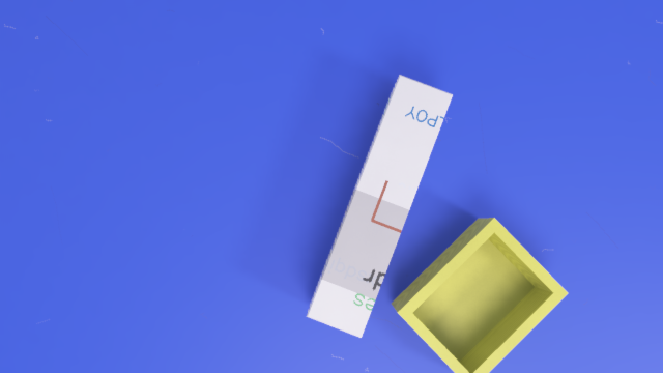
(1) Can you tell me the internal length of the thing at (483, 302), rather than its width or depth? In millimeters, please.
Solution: 72 millimeters
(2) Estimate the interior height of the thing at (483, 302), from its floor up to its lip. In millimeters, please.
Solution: 30 millimeters
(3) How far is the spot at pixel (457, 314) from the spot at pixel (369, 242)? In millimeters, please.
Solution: 89 millimeters
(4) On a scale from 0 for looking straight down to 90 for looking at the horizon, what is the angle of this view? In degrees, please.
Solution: 4°
